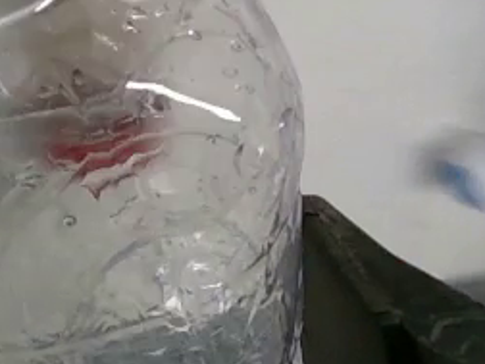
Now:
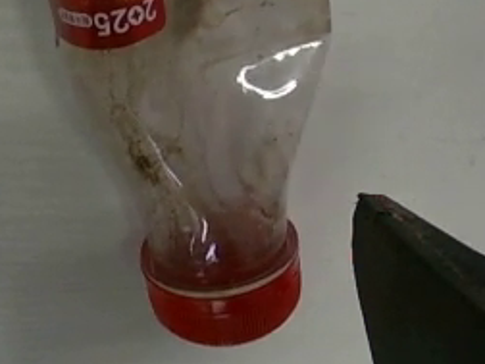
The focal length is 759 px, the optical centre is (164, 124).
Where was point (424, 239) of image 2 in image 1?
on the gripper
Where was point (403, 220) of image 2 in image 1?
on the gripper
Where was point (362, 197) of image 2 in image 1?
on the gripper
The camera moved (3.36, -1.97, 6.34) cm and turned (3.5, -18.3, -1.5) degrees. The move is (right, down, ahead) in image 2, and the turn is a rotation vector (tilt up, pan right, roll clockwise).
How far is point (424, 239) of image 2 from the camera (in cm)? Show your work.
In image 1: it moves with the camera, so can't triangulate
Estimated depth ≈ 11.4 cm
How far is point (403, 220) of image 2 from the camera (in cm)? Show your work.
In image 1: it moves with the camera, so can't triangulate
Estimated depth ≈ 12.4 cm
